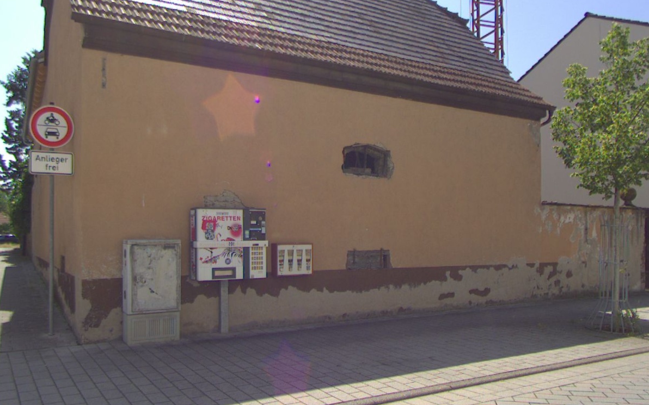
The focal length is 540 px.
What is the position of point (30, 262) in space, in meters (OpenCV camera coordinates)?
(-10.60, 2.06, 18.49)

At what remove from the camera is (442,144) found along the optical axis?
11.0 metres

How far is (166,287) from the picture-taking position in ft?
24.2

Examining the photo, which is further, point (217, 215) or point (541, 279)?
point (541, 279)

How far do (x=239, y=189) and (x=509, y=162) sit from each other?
21.4 feet

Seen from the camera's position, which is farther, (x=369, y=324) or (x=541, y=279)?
(x=541, y=279)

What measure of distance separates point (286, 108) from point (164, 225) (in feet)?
9.20

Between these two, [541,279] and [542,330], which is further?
[541,279]

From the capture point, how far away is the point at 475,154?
452 inches

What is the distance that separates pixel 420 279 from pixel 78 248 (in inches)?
247

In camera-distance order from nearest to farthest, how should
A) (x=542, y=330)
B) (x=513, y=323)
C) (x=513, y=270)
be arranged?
(x=542, y=330) < (x=513, y=323) < (x=513, y=270)

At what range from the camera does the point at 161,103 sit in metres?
7.78

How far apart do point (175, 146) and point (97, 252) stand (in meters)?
1.86

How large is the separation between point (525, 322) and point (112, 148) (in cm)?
699

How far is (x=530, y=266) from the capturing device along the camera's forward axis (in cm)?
1233

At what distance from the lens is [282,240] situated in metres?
8.59

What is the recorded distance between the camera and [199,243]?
759 centimetres

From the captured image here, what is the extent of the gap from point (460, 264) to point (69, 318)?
24.4 feet

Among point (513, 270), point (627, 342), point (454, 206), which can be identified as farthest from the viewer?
point (513, 270)

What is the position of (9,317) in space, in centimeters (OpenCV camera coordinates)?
(-489, 171, 789)

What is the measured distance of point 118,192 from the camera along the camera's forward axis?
7.40 metres

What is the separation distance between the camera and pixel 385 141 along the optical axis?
33.2 feet

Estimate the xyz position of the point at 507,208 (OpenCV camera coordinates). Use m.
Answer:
(3.95, 0.14, 12.00)
